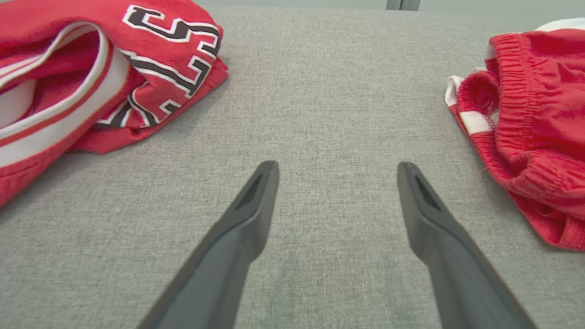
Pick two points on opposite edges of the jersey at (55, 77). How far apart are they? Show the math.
Physical size ≈ 9.5 cm
Edge pixels: (16, 0), (94, 152)
Size in pixels = sqrt((94 - 16)^2 + (152 - 0)^2) = 171 px
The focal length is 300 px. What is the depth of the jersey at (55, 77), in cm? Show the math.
Depth = focal length * physical size / size in pixels = 300 * 9.5 / 171 = 16.7 cm
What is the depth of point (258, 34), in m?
0.293
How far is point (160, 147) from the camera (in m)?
0.181
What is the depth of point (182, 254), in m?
0.141
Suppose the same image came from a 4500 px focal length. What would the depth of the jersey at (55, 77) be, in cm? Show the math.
Depth = focal length * physical size / size in pixels = 4500 * 9.5 / 171 = 250.0 cm
